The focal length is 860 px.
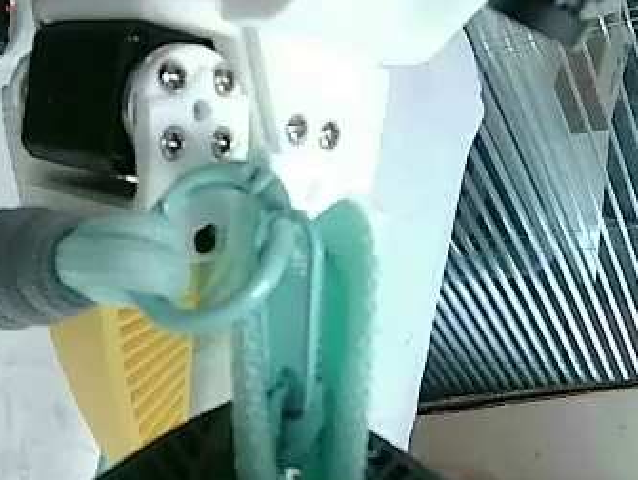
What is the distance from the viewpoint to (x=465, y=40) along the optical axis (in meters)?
0.855

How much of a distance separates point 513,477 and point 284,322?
4.664 ft

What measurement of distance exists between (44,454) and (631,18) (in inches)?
27.55

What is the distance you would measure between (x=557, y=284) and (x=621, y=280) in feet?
0.274

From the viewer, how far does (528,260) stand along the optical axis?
3.777ft

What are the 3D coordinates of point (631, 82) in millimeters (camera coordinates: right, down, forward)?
(321, -161, 900)

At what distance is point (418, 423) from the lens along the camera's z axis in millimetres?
1330

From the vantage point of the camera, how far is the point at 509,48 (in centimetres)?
90.4

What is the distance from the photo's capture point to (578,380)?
4.392ft

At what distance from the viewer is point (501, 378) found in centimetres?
137.4

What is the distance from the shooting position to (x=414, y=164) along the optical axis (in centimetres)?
73.4

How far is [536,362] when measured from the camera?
133.3 centimetres

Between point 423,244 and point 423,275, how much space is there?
2.6cm

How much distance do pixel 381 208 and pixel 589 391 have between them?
68.8 cm

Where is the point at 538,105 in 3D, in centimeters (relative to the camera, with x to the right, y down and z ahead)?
(24.0, -14.7, 95.4)

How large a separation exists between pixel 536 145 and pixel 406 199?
0.344 metres

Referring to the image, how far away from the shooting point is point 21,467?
36.4cm

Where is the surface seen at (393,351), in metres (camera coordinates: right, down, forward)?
(0.059, 0.088, 0.676)
